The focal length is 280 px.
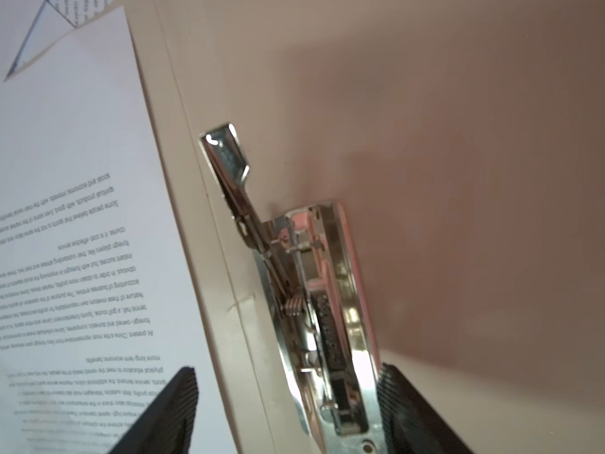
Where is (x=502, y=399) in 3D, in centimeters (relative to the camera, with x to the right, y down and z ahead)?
(7.1, 5.7, 10.7)

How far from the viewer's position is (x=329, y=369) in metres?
0.104

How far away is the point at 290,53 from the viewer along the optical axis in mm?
107

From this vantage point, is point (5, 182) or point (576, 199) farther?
point (5, 182)

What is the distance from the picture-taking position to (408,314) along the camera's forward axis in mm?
111

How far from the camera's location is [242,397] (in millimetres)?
136

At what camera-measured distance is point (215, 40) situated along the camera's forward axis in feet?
0.373

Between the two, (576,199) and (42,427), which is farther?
(42,427)

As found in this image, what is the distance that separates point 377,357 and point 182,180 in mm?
108

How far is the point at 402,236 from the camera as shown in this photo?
107 millimetres

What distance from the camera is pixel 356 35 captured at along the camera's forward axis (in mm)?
100

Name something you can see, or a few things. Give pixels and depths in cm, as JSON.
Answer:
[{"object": "folder", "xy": [508, 143], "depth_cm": 9.4}, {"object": "metal clip", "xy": [315, 302], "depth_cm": 10.1}]

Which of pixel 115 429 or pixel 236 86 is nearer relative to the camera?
pixel 236 86

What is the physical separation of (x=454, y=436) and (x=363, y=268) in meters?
0.055

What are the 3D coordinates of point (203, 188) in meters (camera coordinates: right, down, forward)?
(-0.045, -0.016, 0.125)

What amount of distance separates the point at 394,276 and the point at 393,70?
6.9cm

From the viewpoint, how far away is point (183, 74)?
120 millimetres

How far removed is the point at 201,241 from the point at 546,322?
0.133 m
